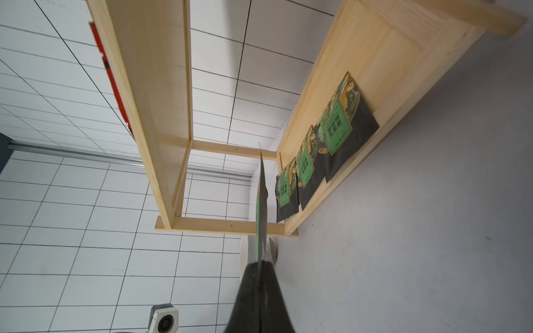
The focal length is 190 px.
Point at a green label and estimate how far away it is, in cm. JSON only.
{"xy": [284, 182], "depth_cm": 34.3}
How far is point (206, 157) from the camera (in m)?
0.771
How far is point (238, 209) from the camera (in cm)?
85.3
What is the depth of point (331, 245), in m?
0.234
